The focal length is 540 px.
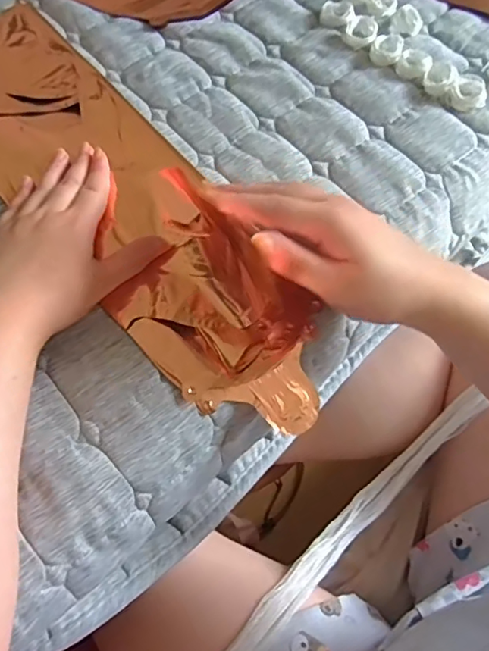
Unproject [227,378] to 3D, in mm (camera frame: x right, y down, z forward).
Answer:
(-11, 35, 359)

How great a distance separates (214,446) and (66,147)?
26.8 centimetres

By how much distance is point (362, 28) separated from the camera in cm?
48.9

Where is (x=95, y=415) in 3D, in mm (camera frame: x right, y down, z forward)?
(-97, 58, 349)

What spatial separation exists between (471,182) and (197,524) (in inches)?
14.56

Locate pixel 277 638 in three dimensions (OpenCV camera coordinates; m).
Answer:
(0.030, 0.279, 0.483)

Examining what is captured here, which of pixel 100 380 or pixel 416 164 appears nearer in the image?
pixel 100 380

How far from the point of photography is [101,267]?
37.1 centimetres

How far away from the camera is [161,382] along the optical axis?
1.171ft

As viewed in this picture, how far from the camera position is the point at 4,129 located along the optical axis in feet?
1.412

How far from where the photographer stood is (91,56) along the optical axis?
48.0cm

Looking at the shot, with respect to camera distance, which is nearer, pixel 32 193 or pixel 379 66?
pixel 32 193

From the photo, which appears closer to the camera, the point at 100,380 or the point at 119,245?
the point at 100,380

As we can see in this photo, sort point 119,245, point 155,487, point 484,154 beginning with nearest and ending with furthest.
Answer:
point 155,487 < point 119,245 < point 484,154

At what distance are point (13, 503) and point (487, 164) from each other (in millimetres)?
432

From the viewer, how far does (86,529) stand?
331 mm

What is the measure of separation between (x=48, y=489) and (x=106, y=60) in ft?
1.221

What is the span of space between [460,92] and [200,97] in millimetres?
225

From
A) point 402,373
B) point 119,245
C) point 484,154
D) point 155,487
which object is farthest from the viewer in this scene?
point 402,373

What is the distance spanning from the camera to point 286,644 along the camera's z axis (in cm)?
48.1

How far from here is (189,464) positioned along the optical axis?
14.36 inches

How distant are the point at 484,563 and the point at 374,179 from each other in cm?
38.3

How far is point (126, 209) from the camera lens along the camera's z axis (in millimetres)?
414
